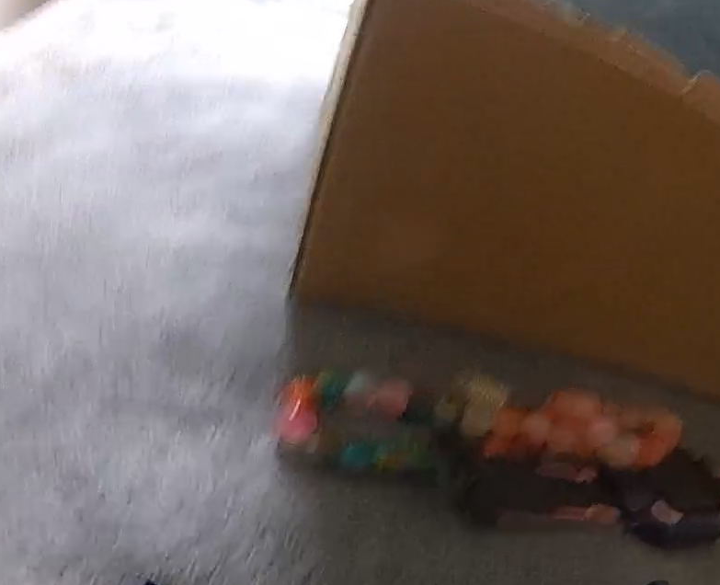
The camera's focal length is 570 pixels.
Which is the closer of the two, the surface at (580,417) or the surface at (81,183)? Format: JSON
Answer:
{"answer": "surface at (580,417)"}
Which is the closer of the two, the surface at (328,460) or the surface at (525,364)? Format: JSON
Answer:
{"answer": "surface at (328,460)"}
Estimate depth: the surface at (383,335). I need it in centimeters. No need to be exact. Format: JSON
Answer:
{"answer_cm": 19}
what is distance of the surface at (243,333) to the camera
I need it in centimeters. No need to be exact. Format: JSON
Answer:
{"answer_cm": 18}
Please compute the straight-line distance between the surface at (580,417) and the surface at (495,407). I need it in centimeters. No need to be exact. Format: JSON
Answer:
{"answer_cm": 3}
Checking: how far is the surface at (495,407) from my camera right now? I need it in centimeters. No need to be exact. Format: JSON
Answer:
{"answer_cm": 17}
